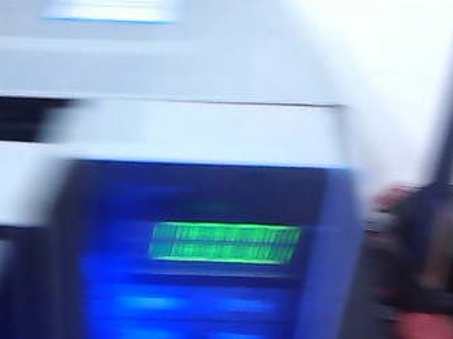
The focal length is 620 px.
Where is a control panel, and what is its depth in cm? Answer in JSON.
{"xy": [225, 243], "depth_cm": 18.1}
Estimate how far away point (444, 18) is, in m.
0.55
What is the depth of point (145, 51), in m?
0.23
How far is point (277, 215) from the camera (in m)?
0.18
